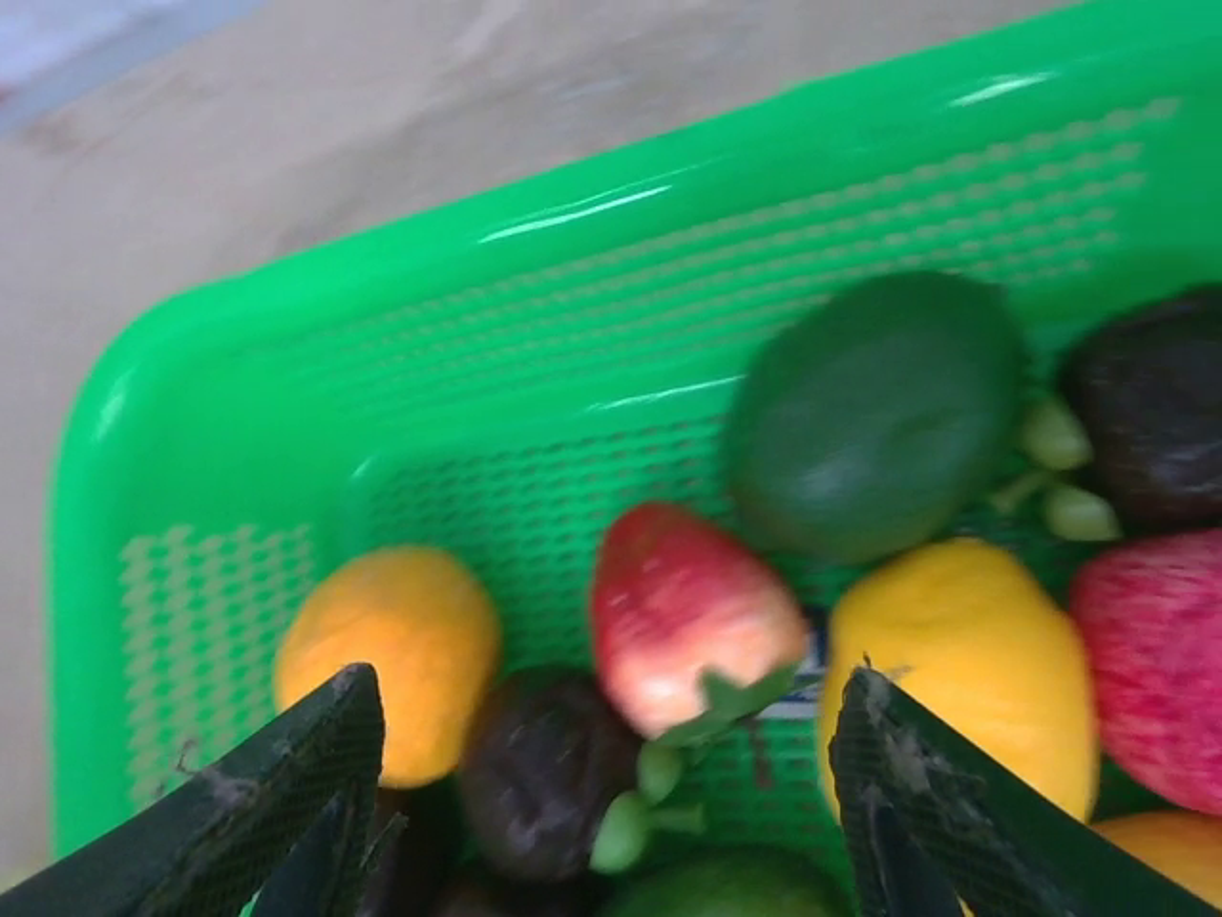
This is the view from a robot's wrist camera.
With x growing to the right, is centre_x minus the orange fruit at (409, 612)'s x greater than zero?
A) no
B) yes
B
If the camera image is displayed rotated a half-turn, which side, left or right, would the dark green fruit at (875, 415) be on relative to the orange fruit at (409, 612)?
A) right
B) left
B
Assuming grippers parked at each side edge of the image and the closer one picks things up, will the right gripper pick up the dark green fruit at (875, 415)?
A) no
B) yes
B
